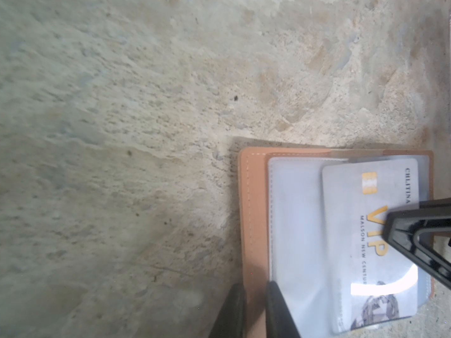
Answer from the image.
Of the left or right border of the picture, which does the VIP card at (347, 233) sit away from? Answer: Left
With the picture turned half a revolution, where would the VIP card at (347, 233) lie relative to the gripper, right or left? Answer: Left
